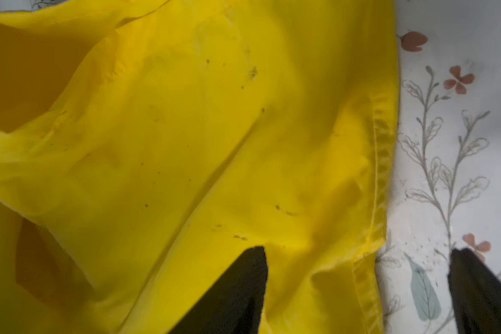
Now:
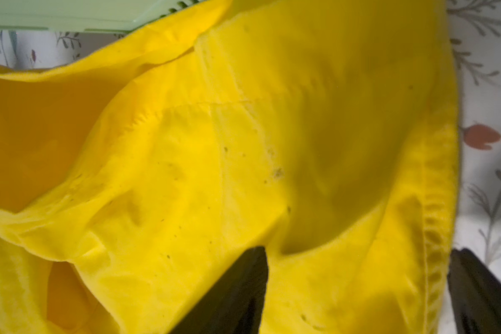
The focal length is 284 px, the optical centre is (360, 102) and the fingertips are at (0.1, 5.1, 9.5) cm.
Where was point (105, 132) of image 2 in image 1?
[88, 75]
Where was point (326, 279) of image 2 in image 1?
[295, 164]
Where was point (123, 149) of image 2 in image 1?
[103, 99]
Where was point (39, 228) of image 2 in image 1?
[15, 177]
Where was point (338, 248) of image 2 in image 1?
[305, 133]
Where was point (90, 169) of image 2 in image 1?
[73, 110]
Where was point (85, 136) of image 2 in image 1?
[63, 81]
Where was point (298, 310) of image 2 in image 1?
[272, 201]
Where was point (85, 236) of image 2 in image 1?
[61, 189]
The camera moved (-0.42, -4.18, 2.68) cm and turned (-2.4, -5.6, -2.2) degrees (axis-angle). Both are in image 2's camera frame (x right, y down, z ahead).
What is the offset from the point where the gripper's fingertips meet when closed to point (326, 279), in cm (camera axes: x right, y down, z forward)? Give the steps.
In image 1: (295, 164)
Lens distortion: small
With the camera's turn undone = (295, 164) rotated by (2.4, 5.6, 2.2) degrees = (322, 149)
Shift in y = 149 - 279 = -130 px
Pixels from centre = 149 - 102 = 47 px
Depth = (focal length · move down - pixels from centre · move ahead) / shift = (284 · (-4.18) - 47 · 2.68) / (-130) = (-1187.12 - 125.96) / (-130) = -1313.08 / (-130) = 10.1 cm
Right of the camera ≈ -1.2 cm
Down from the camera ≈ 5.8 cm
From the fingertips = (right, down, depth) - fingertips = (-1.2, 5.8, 10.1) - (0.1, 5.1, 9.5) = (-1.3, 0.7, 0.6) cm
Between the fingers? maybe
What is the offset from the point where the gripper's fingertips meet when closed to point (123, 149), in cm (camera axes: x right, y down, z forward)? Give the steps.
In image 1: (103, 99)
Lens distortion: small
With the camera's turn undone = (103, 99) rotated by (2.4, 5.6, 2.2) degrees = (150, 79)
Shift in y = 79 - 149 = -70 px
Pixels from centre = 79 - 102 = -23 px
Depth = (focal length · move down - pixels from centre · move ahead) / shift = (284 · (-4.18) - (-23) · 2.68) / (-70) = (-1187.12 - (-61.64)) / (-70) = -1125.48 / (-70) = 16.1 cm
Right of the camera ≈ -13.5 cm
Down from the camera ≈ 2.5 cm
From the fingertips = (right, down, depth) - fingertips = (-13.5, 2.5, 16.1) - (0.1, 5.1, 9.5) = (-13.6, -2.6, 6.6) cm
Between the fingers? no
